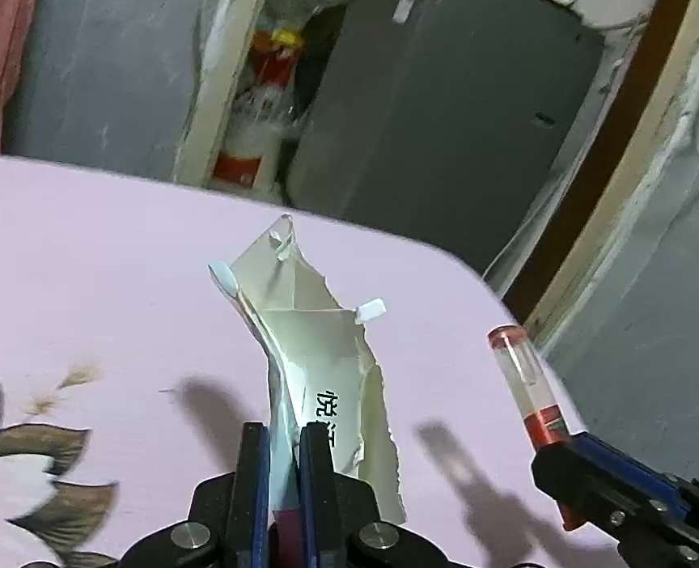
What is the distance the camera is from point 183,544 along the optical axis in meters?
0.069

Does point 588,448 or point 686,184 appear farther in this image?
point 686,184

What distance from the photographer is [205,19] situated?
503mm

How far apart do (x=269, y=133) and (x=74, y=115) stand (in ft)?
3.207

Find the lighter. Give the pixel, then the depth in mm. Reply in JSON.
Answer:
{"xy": [523, 382], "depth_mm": 171}

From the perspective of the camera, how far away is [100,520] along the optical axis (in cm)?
12.7

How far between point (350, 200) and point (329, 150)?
0.216m

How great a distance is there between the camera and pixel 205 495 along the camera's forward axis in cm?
8.6

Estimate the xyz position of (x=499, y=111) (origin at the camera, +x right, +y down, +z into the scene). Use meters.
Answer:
(0.345, -0.386, 1.037)

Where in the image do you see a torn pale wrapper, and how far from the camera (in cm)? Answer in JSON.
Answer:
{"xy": [316, 349], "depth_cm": 14.5}

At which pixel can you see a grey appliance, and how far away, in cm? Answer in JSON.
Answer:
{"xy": [446, 91], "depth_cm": 98.0}

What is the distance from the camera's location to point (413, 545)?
0.074m

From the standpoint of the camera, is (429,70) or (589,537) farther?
(429,70)

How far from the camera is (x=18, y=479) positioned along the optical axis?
0.402 ft

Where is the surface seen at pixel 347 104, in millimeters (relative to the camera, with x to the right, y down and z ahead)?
(4, -435, 1157)

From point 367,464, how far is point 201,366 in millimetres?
101

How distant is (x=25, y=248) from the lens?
0.217 m

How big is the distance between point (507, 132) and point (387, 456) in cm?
107.9

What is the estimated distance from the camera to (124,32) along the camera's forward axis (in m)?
0.482

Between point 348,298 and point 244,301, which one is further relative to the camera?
point 348,298
